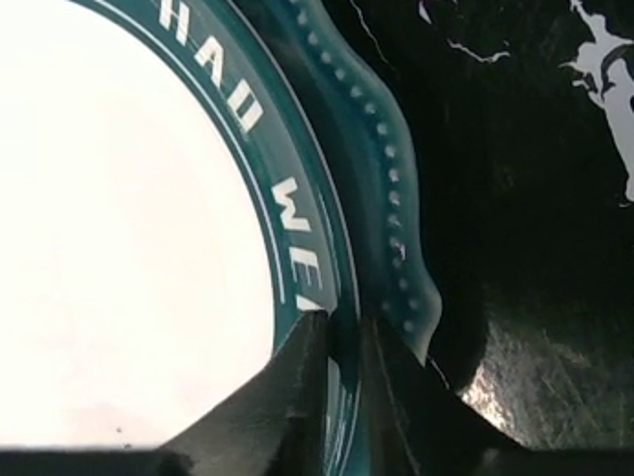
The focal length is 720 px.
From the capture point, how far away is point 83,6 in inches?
6.56

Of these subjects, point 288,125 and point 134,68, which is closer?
point 288,125

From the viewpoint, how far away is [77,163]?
7.66 inches

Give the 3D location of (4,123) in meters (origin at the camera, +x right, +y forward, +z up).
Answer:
(-0.084, 0.197, 0.031)

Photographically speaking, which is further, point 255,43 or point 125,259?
point 125,259

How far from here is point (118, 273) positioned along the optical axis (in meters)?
0.202

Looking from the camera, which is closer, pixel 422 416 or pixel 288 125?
pixel 422 416

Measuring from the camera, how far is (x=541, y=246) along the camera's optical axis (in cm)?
15.6

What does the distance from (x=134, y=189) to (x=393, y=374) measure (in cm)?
10.7

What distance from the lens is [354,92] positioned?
14.1 cm

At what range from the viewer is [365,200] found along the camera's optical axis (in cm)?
14.2

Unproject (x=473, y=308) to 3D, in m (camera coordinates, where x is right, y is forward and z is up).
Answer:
(0.037, 0.167, -0.017)

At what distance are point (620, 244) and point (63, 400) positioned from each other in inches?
6.54

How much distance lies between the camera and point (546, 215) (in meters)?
0.154

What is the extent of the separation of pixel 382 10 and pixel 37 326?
0.455 feet

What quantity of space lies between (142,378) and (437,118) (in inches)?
4.48

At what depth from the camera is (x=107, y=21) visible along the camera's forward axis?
16.6cm

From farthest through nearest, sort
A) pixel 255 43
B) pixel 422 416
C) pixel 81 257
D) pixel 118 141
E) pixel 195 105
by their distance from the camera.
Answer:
pixel 81 257 → pixel 118 141 → pixel 195 105 → pixel 255 43 → pixel 422 416

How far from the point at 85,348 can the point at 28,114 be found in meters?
0.070

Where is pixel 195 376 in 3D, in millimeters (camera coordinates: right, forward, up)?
(-33, 199, -38)

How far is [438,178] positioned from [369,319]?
0.042m

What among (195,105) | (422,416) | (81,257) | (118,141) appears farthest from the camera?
(81,257)

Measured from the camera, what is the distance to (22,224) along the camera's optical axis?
0.689ft
